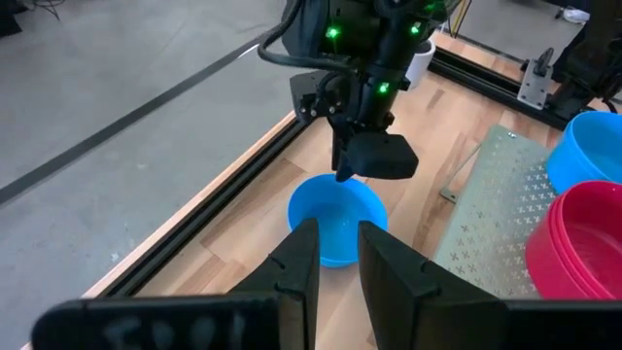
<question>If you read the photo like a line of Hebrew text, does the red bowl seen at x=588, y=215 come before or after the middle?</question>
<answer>before</answer>
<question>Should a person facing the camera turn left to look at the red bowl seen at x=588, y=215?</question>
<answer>yes</answer>
